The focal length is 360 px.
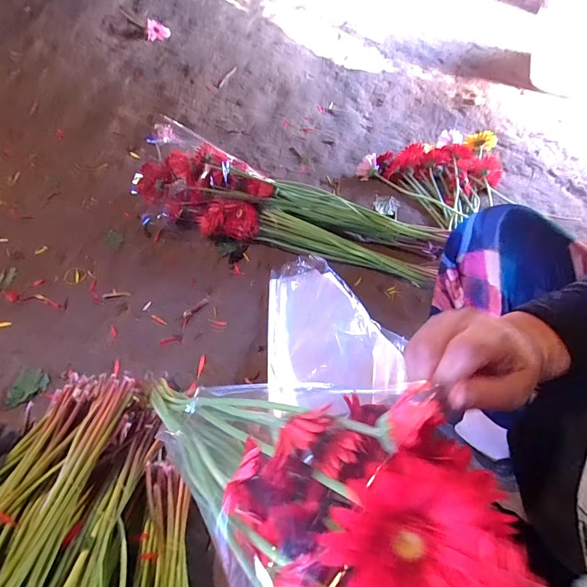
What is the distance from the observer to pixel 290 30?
168.8 cm

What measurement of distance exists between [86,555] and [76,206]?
0.799 meters

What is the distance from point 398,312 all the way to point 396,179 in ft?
1.497

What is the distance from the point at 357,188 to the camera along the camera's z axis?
41.30 inches

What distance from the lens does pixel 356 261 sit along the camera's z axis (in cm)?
86.0

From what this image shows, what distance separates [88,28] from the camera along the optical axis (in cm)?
154.8

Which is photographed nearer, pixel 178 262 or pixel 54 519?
pixel 54 519

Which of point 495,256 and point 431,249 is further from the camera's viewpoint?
point 431,249

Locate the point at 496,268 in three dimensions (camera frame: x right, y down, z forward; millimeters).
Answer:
(222, -27, 395)

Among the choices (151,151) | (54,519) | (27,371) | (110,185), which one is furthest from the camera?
(151,151)

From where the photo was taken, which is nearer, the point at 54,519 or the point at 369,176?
the point at 54,519

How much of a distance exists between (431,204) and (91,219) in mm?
890

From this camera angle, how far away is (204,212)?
861mm

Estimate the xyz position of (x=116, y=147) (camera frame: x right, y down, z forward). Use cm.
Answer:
(-51.5, -42.4, 105.7)

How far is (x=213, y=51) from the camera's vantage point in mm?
1401

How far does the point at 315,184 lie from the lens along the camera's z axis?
3.440ft

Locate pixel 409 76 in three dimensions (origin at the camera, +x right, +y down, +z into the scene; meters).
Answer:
(0.479, -0.896, 1.502)

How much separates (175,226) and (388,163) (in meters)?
0.644

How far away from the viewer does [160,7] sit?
5.678ft

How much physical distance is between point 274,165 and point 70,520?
93.2 cm

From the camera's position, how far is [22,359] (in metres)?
0.710

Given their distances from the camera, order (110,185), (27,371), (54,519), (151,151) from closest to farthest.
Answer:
1. (54,519)
2. (27,371)
3. (110,185)
4. (151,151)

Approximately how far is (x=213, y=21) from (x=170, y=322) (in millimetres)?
1563
